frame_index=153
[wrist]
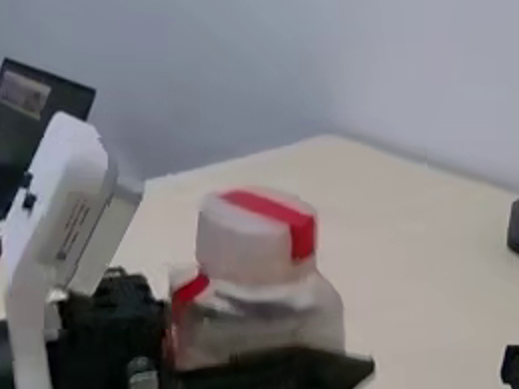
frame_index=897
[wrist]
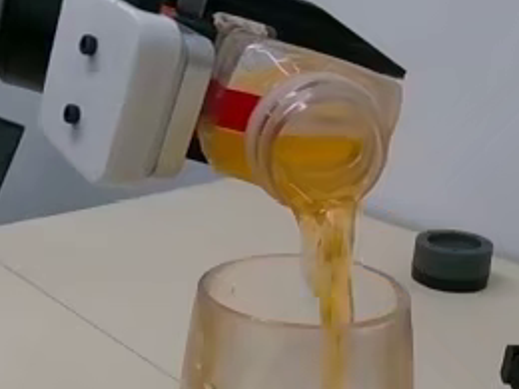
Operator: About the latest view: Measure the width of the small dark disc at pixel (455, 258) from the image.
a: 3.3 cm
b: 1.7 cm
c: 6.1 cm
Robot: c
